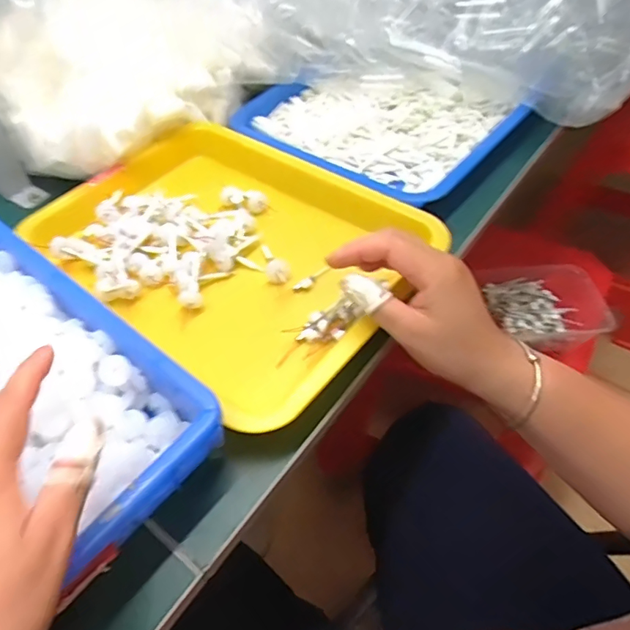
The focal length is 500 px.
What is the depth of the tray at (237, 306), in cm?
47.2
